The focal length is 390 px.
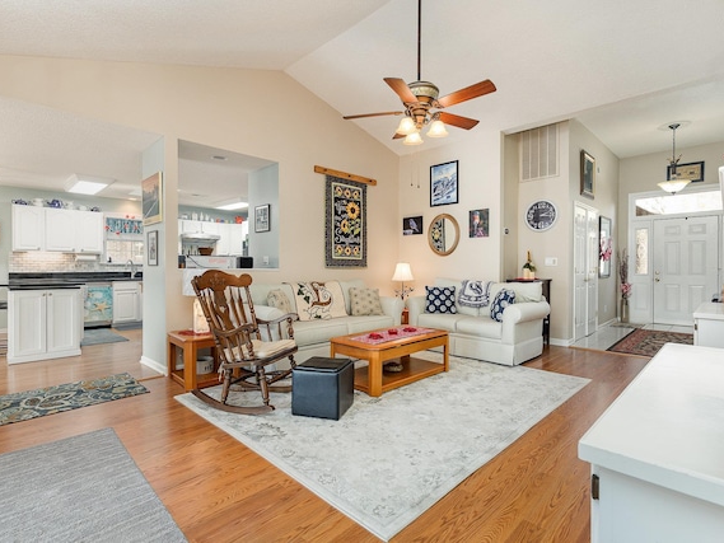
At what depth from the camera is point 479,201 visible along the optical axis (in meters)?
5.80

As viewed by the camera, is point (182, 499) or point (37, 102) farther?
point (37, 102)

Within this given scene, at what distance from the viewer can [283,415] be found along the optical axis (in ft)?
9.66

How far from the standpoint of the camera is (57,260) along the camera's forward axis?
717cm

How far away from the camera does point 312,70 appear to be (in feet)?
16.7

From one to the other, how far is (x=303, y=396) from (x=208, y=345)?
4.35 feet

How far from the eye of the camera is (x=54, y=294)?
4781 millimetres

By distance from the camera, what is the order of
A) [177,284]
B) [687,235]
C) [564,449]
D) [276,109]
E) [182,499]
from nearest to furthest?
[182,499], [564,449], [177,284], [276,109], [687,235]

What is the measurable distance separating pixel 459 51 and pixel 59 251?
729cm

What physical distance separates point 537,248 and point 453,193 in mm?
1504

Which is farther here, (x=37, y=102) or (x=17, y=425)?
(x=37, y=102)

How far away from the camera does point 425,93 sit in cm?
307

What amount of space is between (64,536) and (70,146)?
4.28m

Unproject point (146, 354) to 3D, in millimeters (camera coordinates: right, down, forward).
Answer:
(-2498, 960, 4526)

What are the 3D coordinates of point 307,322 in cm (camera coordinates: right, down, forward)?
(-64, 60, 460)

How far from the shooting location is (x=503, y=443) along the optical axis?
2512 mm

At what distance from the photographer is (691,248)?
23.4ft

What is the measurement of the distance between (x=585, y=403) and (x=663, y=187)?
4816mm

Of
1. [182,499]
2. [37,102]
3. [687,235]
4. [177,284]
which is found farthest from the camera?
[687,235]

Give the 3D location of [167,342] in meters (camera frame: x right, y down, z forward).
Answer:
(-2.03, 0.74, 4.07)

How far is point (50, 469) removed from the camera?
2189mm

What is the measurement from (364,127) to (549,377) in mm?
4417
